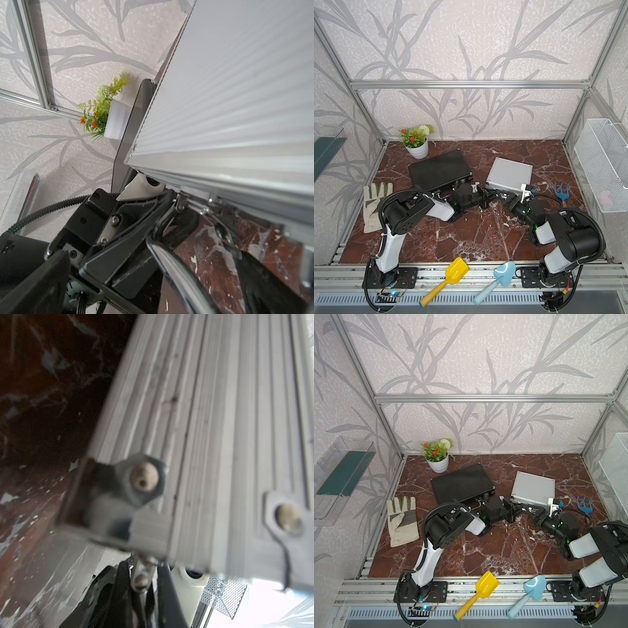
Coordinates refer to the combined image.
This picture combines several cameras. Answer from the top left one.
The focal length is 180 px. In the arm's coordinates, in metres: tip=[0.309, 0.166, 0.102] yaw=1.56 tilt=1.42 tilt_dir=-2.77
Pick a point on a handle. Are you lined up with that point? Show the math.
Handle: at (167, 262)
Spot straight below the gripper: (164, 260)
Error right in the picture ≈ 0.003 m
Error up in the picture ≈ -0.002 m
Picture right, in the arm's axes = (cos(yaw), sin(yaw)) = (cos(1.56), sin(1.56)) = (0.011, 1.000)
Picture up, in the arm's axes = (-sin(yaw), cos(yaw)) = (-1.000, 0.011)
Move = error right · picture right + error up · picture up = 0.003 · (0.011, 1.000) + (-0.002) · (-1.000, 0.011) = (0.002, 0.003) m
New position = tip + move = (0.309, 0.166) + (0.002, 0.003) = (0.311, 0.169) m
Length of the move = √(0.002² + 0.003²) = 0.004 m
Lined up (within 0.02 m)? 0.004 < 0.02, so yes
